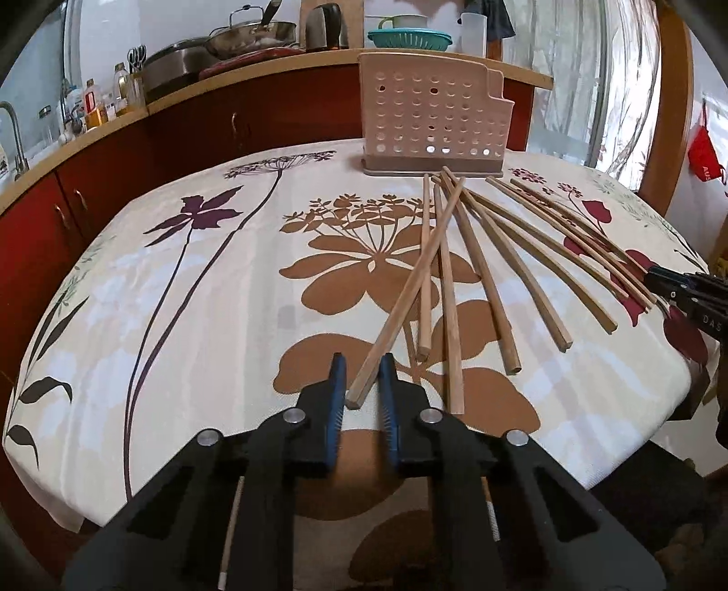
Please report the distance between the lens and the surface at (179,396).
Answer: 4.6 inches.
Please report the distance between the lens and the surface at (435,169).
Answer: 11.9 inches.
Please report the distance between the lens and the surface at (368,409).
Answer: 4.6 inches.
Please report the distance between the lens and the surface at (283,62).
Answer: 18.6 inches.
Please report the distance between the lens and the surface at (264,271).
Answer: 7.3 inches.
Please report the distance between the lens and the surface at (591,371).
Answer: 4.6 inches.
